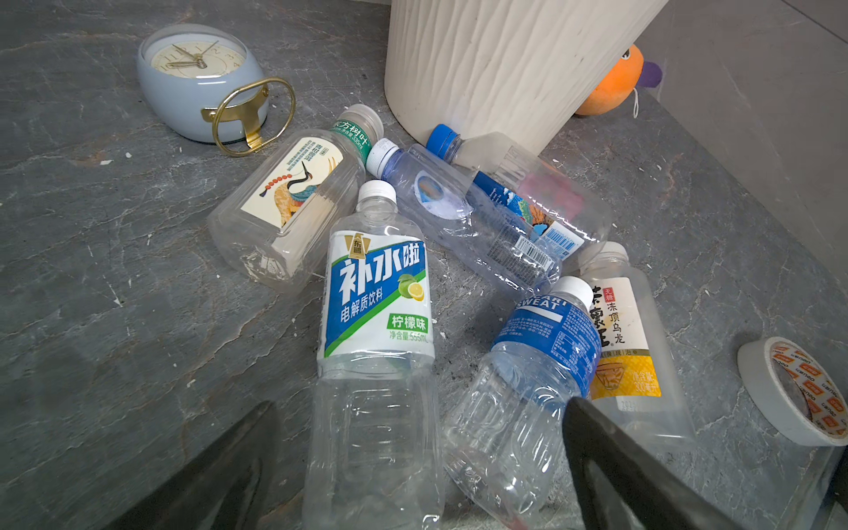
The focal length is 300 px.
Sliding the blue-labelled bottle at (541, 353) away from the green-white labelled bottle at (376, 312)? Push it left or right, as the camera sees it?
Answer:
Right.
If the blue-labelled bottle at (541, 353)'s image x-coordinate (increasing rightward) were mistakenly reported using the green-white labelled bottle at (376, 312)'s, would the value be too small or too large?
Answer:
Too small.
